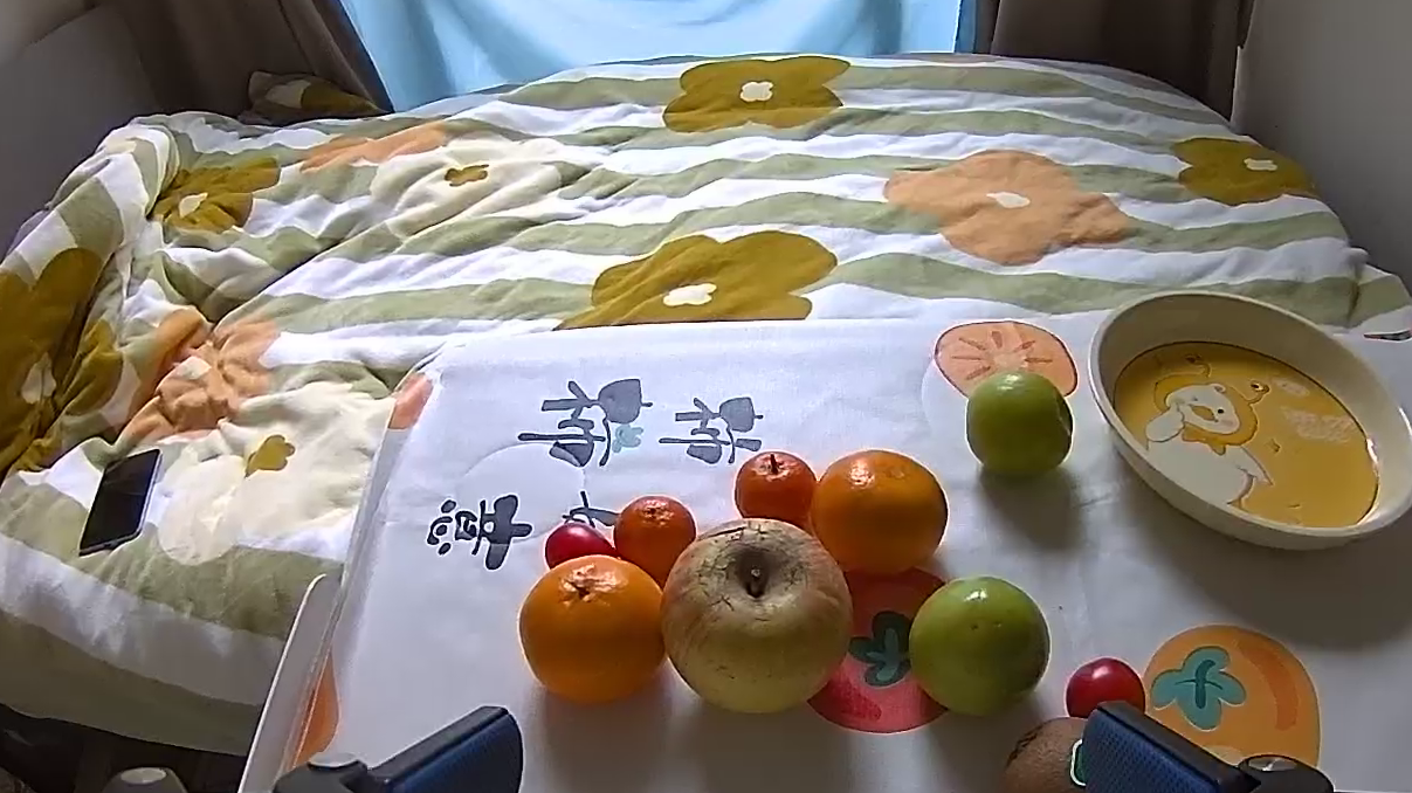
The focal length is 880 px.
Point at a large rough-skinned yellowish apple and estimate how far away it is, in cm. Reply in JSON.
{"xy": [755, 604], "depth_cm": 30.6}
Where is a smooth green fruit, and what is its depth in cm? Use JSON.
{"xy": [976, 641], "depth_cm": 31.4}
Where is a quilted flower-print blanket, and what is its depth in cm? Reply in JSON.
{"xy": [228, 297], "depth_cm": 92.4}
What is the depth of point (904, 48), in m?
1.581
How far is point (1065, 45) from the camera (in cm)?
142.3
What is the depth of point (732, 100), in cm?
120.1
